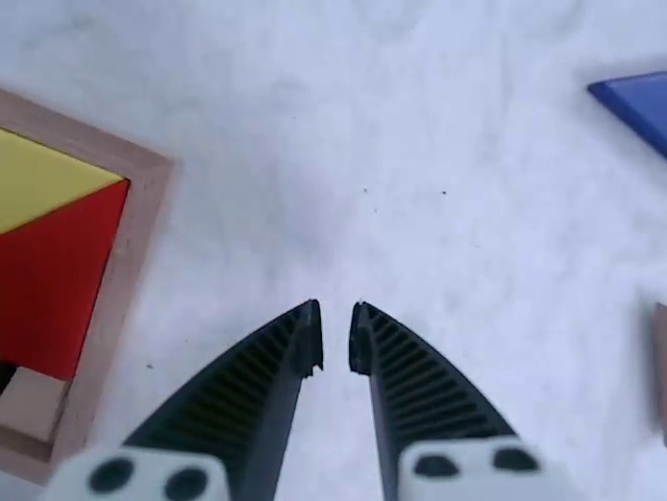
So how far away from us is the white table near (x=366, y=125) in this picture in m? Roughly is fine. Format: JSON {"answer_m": 0.15}
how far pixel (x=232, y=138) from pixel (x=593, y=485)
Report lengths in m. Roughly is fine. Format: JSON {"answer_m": 0.18}
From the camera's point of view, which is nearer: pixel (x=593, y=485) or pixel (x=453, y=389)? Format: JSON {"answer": "pixel (x=453, y=389)"}
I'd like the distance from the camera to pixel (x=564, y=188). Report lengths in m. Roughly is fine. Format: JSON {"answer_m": 0.15}
